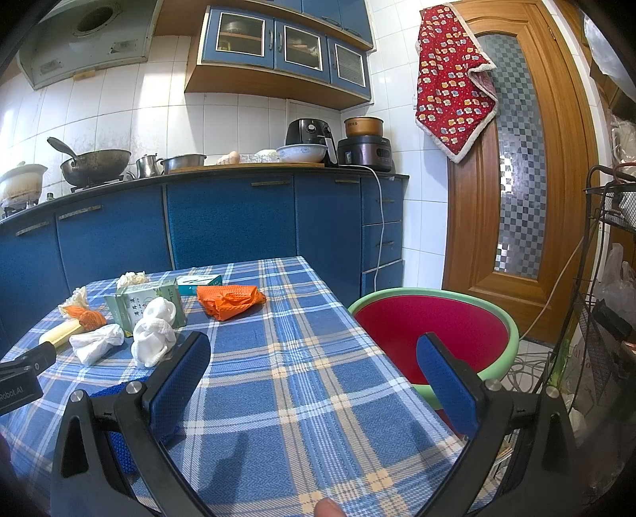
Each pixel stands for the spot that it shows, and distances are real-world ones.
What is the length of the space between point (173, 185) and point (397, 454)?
764mm

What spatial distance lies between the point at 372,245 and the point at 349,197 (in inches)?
11.78

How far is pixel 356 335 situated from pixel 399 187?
1.259 m

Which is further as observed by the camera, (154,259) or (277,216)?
(277,216)

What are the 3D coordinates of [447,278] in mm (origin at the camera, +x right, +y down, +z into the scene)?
(712, 86, 1177)

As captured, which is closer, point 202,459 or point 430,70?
point 202,459

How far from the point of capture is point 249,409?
0.479 ft

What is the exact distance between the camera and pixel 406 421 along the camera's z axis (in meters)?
0.126

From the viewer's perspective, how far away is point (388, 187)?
4.026ft

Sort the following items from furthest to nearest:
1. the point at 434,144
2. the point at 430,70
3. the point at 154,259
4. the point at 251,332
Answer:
the point at 434,144
the point at 430,70
the point at 154,259
the point at 251,332

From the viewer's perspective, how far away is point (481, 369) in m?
0.297

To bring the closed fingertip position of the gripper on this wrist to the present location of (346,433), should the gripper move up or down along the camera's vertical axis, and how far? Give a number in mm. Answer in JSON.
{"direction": "down", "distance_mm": 70}

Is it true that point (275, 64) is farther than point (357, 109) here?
No

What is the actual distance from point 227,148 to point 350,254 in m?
0.850

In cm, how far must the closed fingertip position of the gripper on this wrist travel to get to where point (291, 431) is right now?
7.3

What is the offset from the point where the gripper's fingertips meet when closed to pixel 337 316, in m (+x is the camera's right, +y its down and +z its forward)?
(0.024, 0.024, 0.145)

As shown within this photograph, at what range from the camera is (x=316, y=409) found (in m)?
0.146

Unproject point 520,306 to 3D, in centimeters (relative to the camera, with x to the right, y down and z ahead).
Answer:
(100.8, 21.1, 87.1)

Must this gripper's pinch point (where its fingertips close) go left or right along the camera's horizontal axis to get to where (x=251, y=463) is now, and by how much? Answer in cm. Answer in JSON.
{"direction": "left", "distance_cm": 3.9}

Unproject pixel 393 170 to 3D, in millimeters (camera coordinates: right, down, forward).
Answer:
(463, -554, 1328)

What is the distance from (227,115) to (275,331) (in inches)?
50.56

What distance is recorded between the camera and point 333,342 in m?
0.225

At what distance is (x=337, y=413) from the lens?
0.466 ft

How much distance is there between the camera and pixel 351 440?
11.9cm

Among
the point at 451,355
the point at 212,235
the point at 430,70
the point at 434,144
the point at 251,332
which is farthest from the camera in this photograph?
the point at 434,144

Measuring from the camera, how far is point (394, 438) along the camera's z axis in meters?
0.115

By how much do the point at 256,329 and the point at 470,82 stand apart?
1347mm
